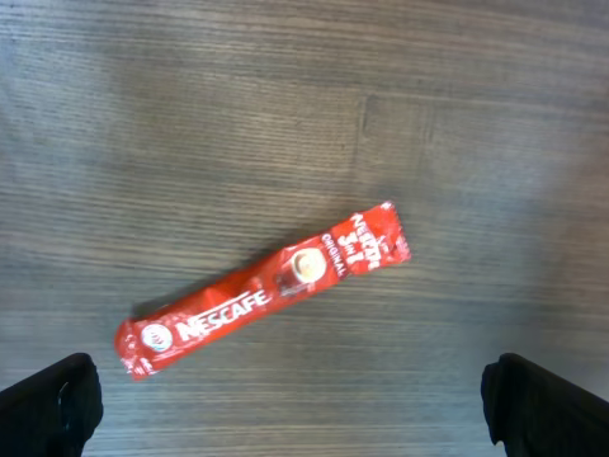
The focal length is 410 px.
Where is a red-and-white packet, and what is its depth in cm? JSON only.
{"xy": [363, 245], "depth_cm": 20.6}
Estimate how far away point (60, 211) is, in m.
0.197
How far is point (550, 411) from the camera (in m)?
0.075
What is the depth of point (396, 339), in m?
0.231
